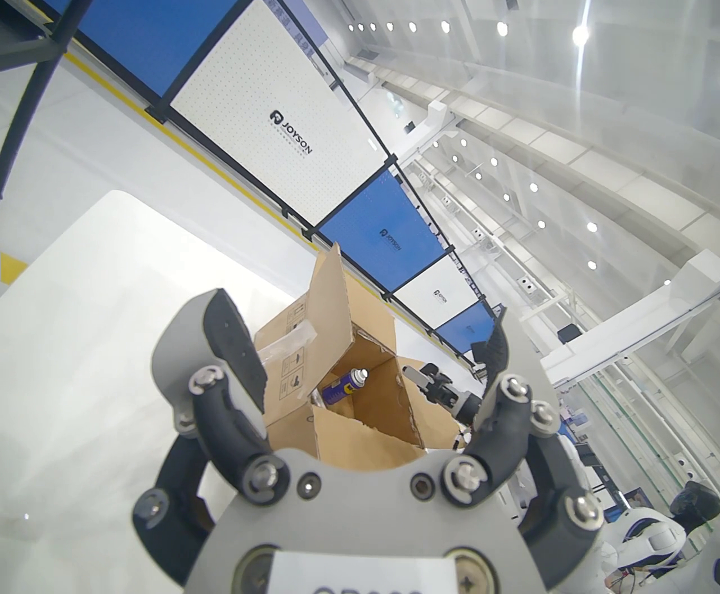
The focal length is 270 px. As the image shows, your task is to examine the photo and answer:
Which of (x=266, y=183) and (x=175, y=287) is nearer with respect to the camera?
(x=175, y=287)

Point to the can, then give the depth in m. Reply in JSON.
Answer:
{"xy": [345, 385], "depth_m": 0.595}

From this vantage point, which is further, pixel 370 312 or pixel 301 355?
pixel 370 312

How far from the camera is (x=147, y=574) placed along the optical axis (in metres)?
0.23

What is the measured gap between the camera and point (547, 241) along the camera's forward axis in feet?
28.84

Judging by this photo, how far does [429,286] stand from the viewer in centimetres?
378.3

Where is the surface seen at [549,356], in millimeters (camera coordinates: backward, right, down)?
(-6418, 4433, 1471)

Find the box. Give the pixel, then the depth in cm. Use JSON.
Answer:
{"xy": [332, 338], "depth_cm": 36.8}

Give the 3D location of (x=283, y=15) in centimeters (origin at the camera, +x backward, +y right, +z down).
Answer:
(-160.6, -54.9, -181.4)

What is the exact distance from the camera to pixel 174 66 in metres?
1.59

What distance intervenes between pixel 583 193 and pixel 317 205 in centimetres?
857.3

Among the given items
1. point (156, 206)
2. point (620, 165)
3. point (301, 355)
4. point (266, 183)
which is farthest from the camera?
point (620, 165)

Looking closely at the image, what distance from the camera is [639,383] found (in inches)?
276.18

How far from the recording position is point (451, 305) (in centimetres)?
421.1

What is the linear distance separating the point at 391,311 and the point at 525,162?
8336mm

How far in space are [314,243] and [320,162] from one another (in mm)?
831

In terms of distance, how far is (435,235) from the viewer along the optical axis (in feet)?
10.53

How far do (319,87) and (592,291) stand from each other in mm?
9333

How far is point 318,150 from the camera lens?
7.350ft
